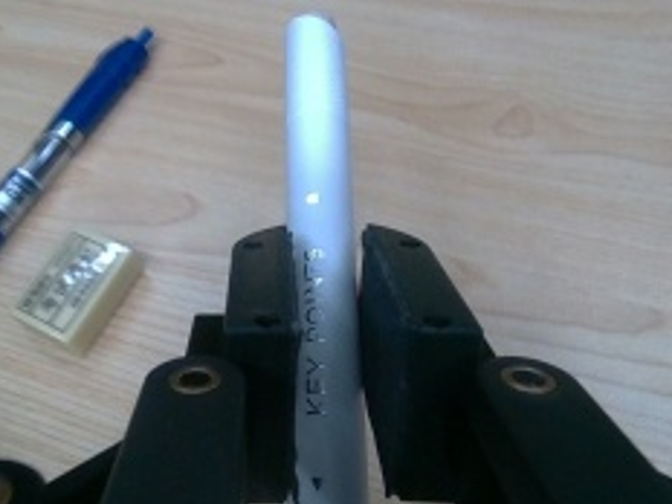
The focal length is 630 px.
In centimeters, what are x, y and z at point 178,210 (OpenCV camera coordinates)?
(-5.0, -1.3, 19.5)

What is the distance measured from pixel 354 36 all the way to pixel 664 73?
0.104m

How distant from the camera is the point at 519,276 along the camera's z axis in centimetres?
18.2

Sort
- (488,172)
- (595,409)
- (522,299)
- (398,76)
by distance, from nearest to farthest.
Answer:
(595,409), (522,299), (488,172), (398,76)

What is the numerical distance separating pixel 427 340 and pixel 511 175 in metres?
0.136

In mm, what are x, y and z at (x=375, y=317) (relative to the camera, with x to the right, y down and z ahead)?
(5, 9, 91)

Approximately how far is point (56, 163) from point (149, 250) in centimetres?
4.7

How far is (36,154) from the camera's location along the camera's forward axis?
0.195 m

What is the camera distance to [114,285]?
0.171m

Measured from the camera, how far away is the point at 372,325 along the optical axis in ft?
0.302

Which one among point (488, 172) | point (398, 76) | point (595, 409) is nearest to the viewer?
point (595, 409)

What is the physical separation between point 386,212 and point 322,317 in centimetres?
10.1

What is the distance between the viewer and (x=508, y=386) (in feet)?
0.238

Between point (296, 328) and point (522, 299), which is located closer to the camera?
point (296, 328)

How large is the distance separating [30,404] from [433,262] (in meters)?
0.125

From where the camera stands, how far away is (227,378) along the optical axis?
2.83 inches

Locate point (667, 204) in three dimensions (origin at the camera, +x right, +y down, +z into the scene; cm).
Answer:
(9.5, -1.4, 19.3)

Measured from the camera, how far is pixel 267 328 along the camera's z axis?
7.7cm

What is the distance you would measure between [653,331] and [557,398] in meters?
0.117

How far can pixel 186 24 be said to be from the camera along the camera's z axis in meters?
0.240

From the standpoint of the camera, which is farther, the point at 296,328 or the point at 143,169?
the point at 143,169

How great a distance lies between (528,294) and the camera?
0.587 ft

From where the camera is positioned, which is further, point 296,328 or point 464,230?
point 464,230
